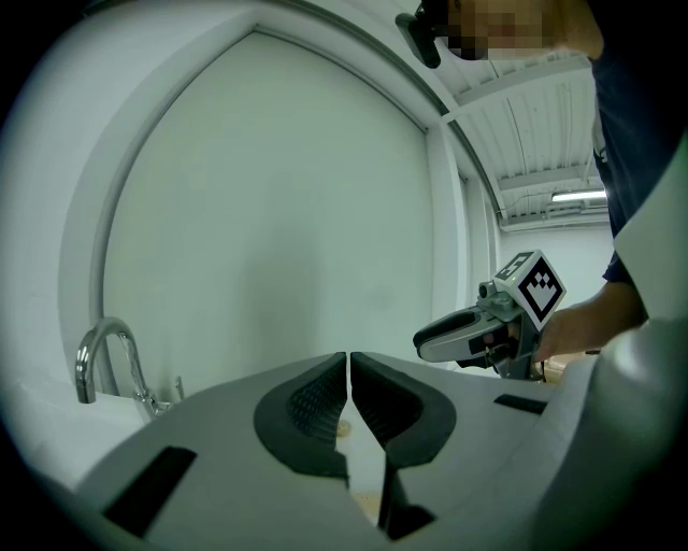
In this picture, how far from the camera is point (488, 266)? (in cm) Answer: 154.0
What's the length of the vector from point (294, 230) to point (488, 266)? (in cm) Answer: 211.1
What is the Euclidean distance between point (257, 295) and point (450, 246)? (in cm) Answer: 115.3
